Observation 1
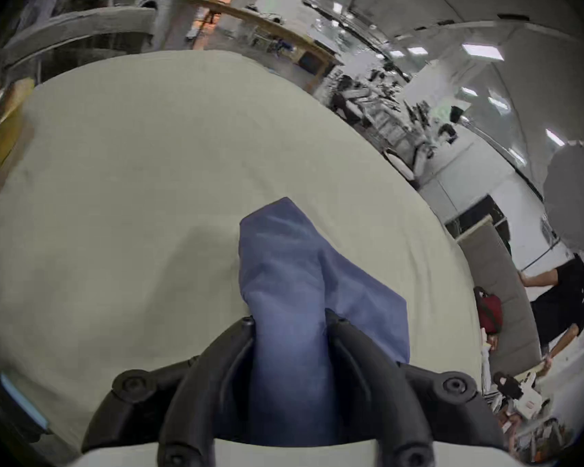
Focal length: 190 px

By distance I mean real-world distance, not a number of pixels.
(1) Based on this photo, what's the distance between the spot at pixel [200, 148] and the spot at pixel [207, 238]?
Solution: 13.3 cm.
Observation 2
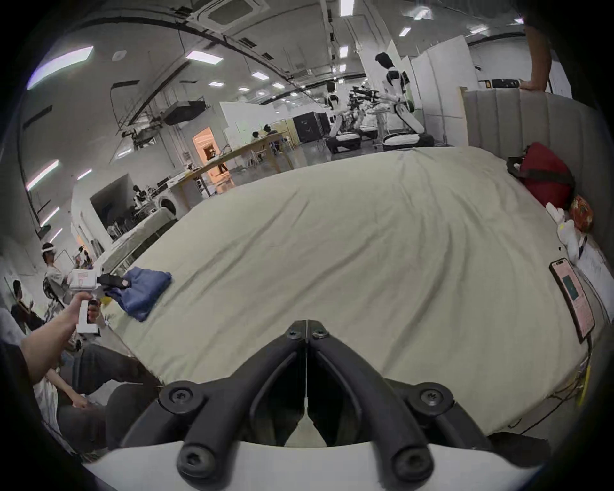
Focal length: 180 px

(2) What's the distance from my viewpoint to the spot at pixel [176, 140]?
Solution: 548.8 cm.
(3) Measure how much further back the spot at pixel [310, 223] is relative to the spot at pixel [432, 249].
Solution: 18.4 cm.
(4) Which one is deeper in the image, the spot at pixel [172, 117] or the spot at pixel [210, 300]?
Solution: The spot at pixel [172, 117].
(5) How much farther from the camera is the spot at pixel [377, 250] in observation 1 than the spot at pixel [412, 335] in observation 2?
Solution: 15.5 cm.
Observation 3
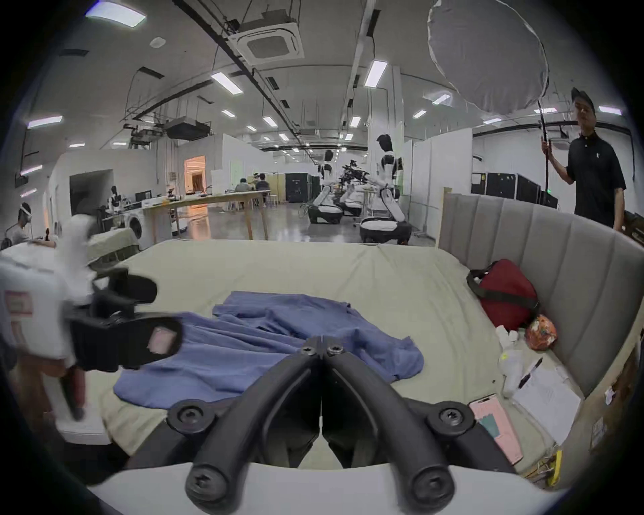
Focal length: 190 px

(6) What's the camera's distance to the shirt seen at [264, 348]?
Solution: 36.1 cm.
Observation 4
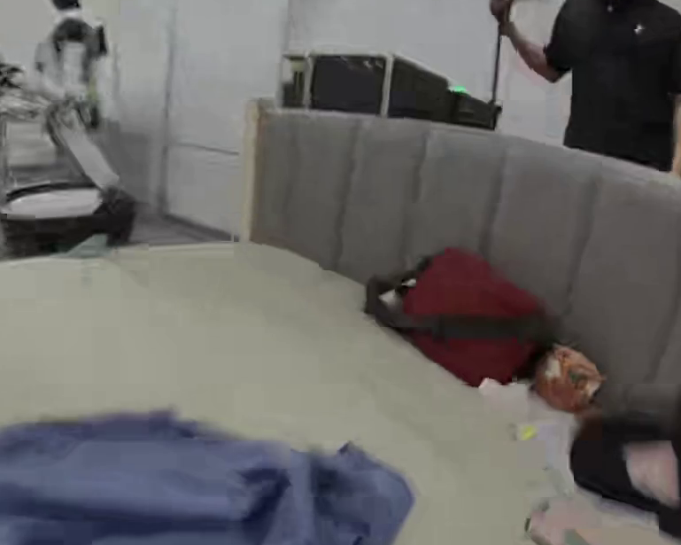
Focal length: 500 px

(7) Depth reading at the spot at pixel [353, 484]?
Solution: 40.5 cm.
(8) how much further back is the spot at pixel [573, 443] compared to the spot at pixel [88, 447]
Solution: 21.3 cm.
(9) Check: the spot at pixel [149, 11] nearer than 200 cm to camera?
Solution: Nope.
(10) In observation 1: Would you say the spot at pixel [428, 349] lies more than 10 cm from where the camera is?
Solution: Yep.
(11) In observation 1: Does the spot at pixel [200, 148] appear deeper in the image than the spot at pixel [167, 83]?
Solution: Nope.
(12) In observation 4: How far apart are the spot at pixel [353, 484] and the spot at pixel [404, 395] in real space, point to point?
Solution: 26.0 cm.
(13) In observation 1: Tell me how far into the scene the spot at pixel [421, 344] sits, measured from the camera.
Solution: 26.1 cm.
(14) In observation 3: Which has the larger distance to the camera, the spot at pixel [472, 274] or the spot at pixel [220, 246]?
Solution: The spot at pixel [220, 246].
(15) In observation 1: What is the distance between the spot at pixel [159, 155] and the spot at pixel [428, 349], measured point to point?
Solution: 52.9 cm.
